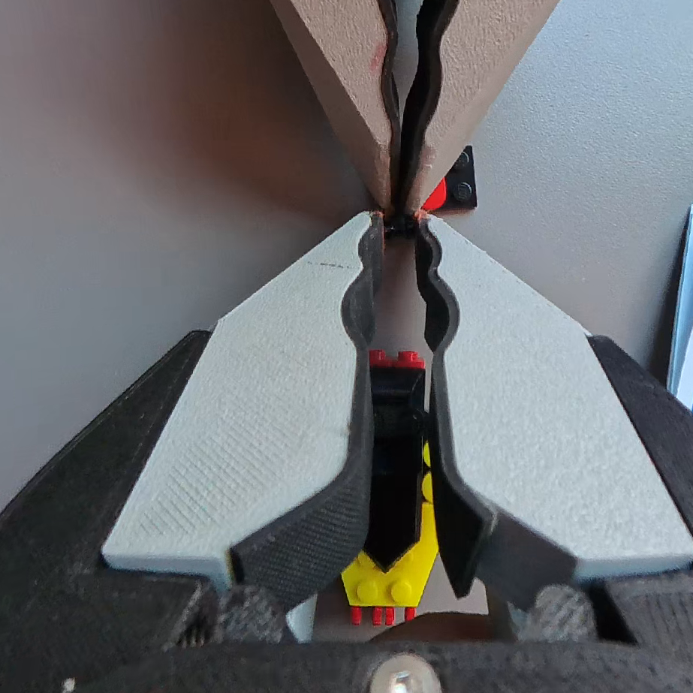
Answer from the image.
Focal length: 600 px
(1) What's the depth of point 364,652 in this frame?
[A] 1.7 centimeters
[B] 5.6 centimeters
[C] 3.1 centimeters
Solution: B
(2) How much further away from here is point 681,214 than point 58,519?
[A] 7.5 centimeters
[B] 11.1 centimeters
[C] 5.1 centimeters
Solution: A
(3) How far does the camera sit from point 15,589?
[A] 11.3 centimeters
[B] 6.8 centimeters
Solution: B
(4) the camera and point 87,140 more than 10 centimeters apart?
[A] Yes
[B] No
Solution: A
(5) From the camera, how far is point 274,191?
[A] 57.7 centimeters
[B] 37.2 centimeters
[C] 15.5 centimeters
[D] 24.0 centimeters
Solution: C
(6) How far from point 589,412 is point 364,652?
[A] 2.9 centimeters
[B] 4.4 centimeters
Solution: B
